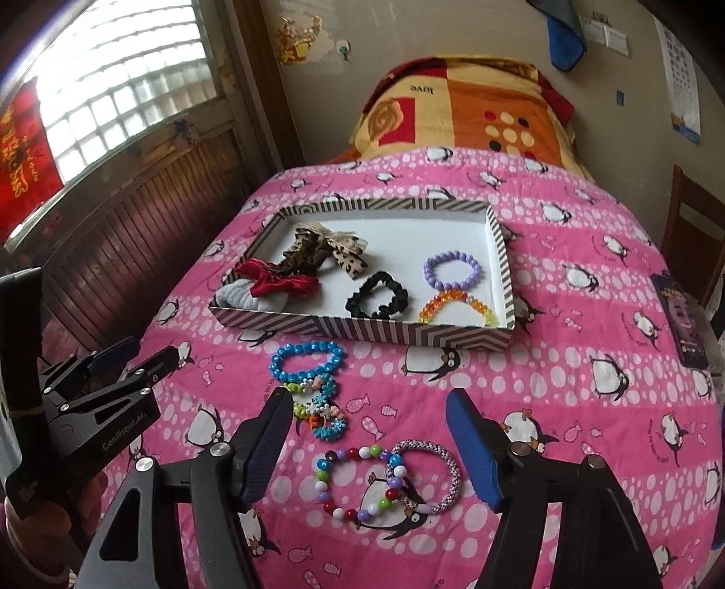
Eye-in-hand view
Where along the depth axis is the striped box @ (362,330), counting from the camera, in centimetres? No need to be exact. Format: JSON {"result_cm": 25}
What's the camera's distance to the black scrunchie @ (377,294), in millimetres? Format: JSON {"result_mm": 307}
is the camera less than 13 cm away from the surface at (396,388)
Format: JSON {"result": false}
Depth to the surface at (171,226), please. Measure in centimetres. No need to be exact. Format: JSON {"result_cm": 48}
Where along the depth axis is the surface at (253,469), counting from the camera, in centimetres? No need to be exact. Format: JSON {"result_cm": 7}
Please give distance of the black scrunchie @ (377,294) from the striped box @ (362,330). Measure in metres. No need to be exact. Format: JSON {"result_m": 0.07}
